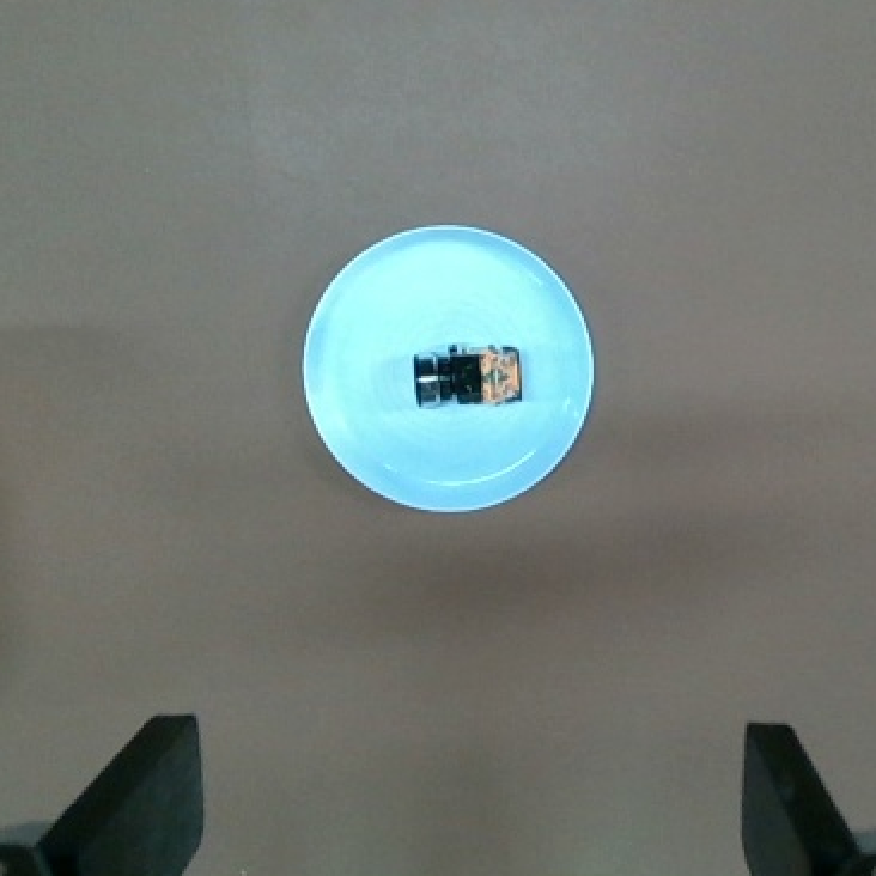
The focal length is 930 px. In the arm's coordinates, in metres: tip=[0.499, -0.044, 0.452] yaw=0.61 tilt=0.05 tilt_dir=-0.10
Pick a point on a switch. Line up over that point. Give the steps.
Switch: pixel (467, 379)
Where the gripper would land: (490, 400)
Gap right in the image ≈ -0.015 m
Gap up in the image ≈ 0.014 m
Image right, in the arm's axes = (cos(yaw), sin(yaw)) = (cos(0.61), sin(0.61)) = (0.820, 0.573)
Image up, in the arm's axes = (-sin(yaw), cos(yaw)) = (-0.573, 0.820)
Move = gap right × image right + gap up × image up = -0.015 × (0.820, 0.573) + 0.014 × (-0.573, 0.820) = (-0.020, 0.003) m
New position = tip + move = (0.499, -0.044) + (-0.020, 0.003) = (0.479, -0.041) m
Length of the move = √((-0.020)² + 0.003²) = 0.02022 m
Lined up already (within 0.02 m)? 0.02022 ≥ 0.02, so no
